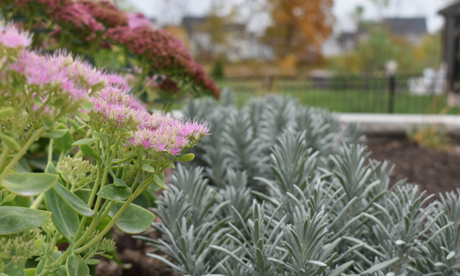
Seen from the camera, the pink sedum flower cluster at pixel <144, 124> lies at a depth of 16 inches.
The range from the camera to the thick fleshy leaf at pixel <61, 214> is 17 inches.
